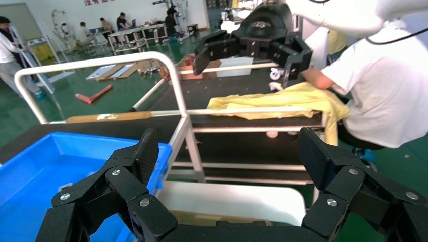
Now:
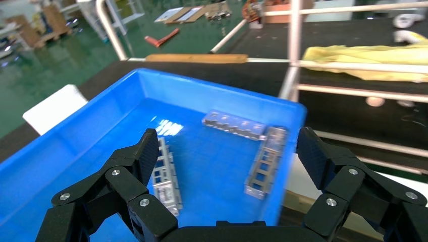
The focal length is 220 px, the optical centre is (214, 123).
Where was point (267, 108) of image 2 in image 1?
hidden
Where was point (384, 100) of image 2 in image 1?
[277, 132]
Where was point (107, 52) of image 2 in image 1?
[30, 113]
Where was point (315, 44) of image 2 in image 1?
[218, 95]
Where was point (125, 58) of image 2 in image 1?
[45, 122]
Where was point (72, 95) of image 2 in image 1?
out of view
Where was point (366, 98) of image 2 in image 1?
[266, 132]
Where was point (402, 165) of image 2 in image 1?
[292, 179]
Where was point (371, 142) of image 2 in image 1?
[270, 166]
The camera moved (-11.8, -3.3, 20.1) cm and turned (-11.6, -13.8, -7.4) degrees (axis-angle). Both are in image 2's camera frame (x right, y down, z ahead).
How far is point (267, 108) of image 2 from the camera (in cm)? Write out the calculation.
In image 1: hidden, so can't triangulate
Depth ≈ 38.5 cm
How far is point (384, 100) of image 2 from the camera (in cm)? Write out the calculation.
In image 1: (277, 132)
Lens distortion: small
Corrected for the turn = (277, 132) rotated by (11.6, 13.8, 7.4) degrees = (342, 98)
Parallax in x = 342 − 384 = -42 px
Pixels from centre = 342 − 214 = 128 px
Depth = (focal length × move right − pixels from centre × move ahead) / parallax = (220 × (-11.8) − 128 × 20.1) / (-42) = (-2596 − 2572.8) / (-42) = -5168.8 / (-42) = 123.1 cm
